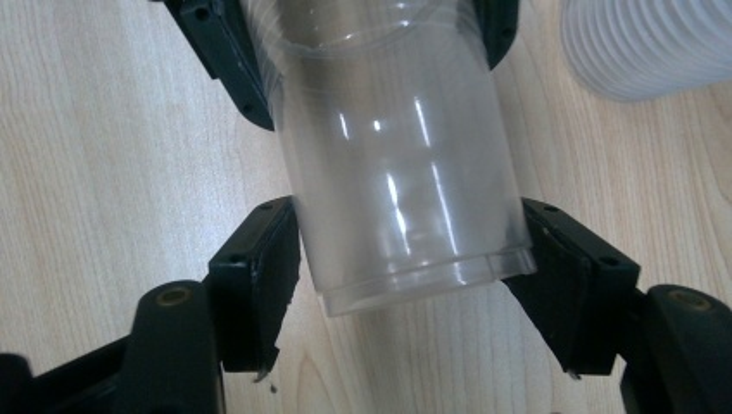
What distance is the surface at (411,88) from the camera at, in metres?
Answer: 0.076 metres
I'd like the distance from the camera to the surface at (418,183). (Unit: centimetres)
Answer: 7.5 centimetres
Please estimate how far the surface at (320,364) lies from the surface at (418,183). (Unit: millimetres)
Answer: 125 millimetres
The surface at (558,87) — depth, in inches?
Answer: 6.8 inches
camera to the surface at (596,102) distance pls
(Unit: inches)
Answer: 6.9 inches
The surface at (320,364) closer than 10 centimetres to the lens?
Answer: no
